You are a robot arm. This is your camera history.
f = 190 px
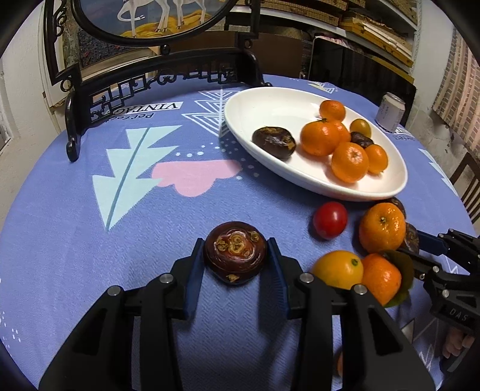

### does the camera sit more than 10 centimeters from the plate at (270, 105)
yep

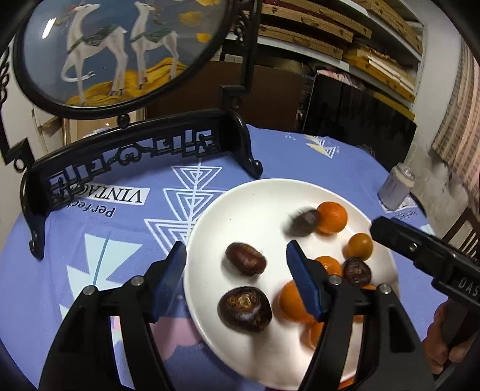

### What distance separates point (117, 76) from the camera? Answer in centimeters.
around 15.0 centimeters

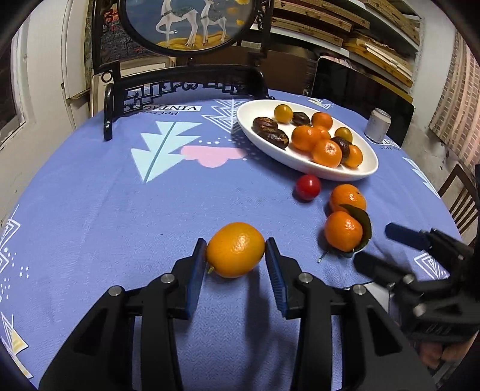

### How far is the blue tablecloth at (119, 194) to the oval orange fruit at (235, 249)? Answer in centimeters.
around 14.9 centimeters

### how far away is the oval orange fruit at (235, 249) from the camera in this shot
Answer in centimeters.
around 10.9 centimeters

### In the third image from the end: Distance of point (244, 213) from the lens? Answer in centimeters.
around 15.0 centimeters

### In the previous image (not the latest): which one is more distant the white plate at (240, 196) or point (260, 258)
the white plate at (240, 196)

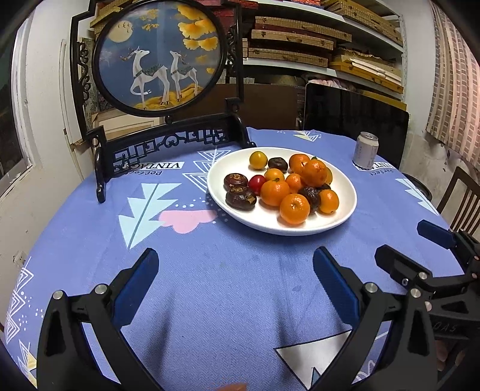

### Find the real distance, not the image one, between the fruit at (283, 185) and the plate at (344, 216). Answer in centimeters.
around 9.9 centimeters

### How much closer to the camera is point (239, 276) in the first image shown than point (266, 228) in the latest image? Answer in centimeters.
10.4 centimeters

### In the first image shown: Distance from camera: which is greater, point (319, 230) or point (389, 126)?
point (389, 126)

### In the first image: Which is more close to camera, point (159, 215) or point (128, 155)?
point (159, 215)

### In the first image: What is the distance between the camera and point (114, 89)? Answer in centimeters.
around 22.1 centimeters

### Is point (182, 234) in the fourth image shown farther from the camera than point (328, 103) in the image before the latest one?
nope

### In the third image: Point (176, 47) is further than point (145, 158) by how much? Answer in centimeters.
around 4.6 centimeters

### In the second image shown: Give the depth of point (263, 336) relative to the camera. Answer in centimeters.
around 12.9 centimeters

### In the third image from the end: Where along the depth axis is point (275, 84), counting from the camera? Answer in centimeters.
around 82.4 centimeters

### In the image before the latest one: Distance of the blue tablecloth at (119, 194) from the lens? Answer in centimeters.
around 17.5 centimeters

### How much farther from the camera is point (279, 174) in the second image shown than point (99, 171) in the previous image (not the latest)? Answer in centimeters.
12.7 centimeters

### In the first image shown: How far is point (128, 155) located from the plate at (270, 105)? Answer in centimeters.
around 22.0 centimeters

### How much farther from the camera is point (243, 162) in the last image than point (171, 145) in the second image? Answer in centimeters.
11.4 centimeters

